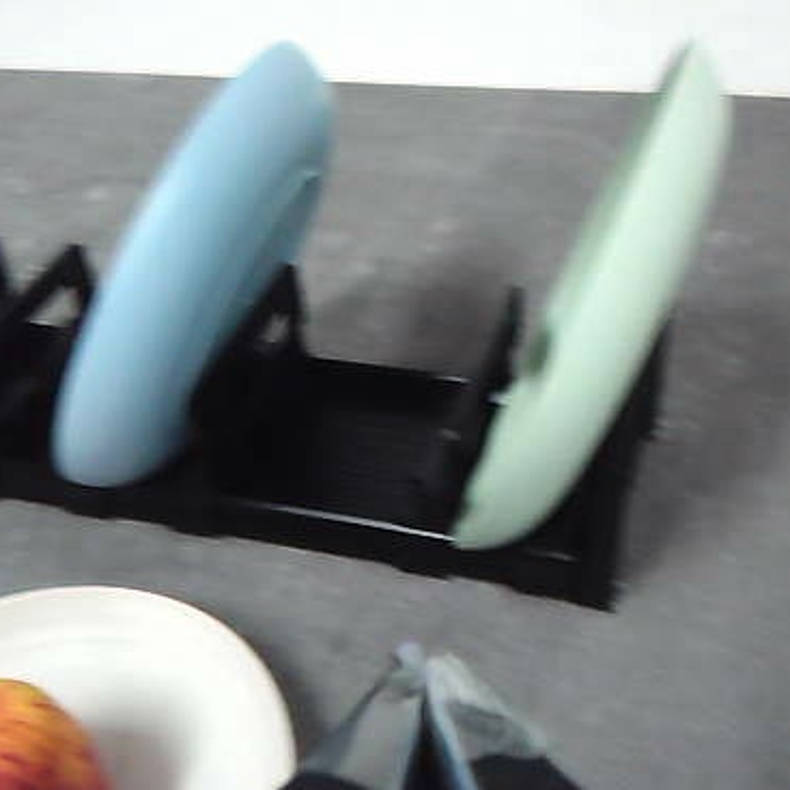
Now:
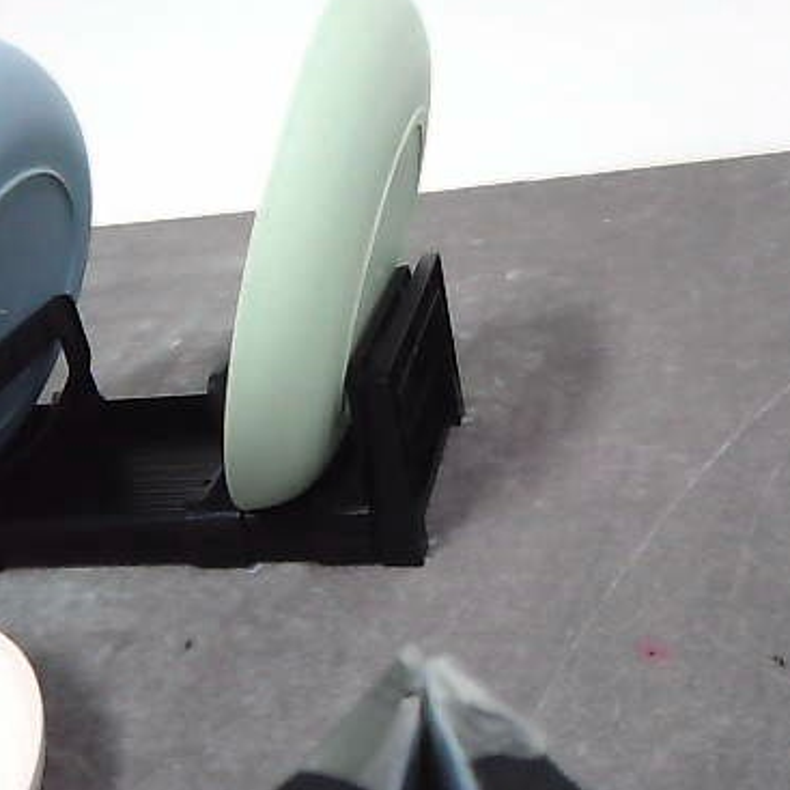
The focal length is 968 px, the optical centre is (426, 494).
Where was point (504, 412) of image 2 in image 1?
[699, 432]
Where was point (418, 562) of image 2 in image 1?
[607, 607]
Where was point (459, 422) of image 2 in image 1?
[651, 437]
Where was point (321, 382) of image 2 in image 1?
[560, 474]
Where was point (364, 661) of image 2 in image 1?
[554, 712]
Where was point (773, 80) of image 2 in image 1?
out of view
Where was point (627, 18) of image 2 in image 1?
out of view
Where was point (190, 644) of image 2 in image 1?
hidden
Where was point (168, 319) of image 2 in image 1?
[358, 236]
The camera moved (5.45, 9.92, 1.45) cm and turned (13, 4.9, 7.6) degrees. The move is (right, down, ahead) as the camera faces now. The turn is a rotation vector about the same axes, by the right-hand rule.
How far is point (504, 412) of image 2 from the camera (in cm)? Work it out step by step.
In image 1: (699, 432)
Lens distortion: small
Without the rotation = (699, 432) rotated by (-13, -4.9, -7.6) degrees = (617, 622)
Parallax in y = 622 - 412 = 210 px
Pixels from centre = 622 - 494 = 128 px
Depth = (focal length * move down - pixels from centre * move ahead) / parallax = (968 * 9.92 - 128 * 1.45) / 210 = (9602.56 - 185.6) / 210 = 9416.96 / 210 = 44.8 cm
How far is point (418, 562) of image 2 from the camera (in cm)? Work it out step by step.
In image 1: (607, 607)
Lens distortion: small
Without the rotation = (607, 607) rotated by (-13, -4.9, -7.6) degrees = (558, 815)
Parallax in y = 815 - 562 = 253 px
Pixels from centre = 815 - 494 = 321 px
Depth = (focal length * move down - pixels from centre * move ahead) / parallax = (968 * 9.92 - 321 * 1.45) / 253 = (9602.56 - 465.45) / 253 = 9137.11 / 253 = 36.1 cm
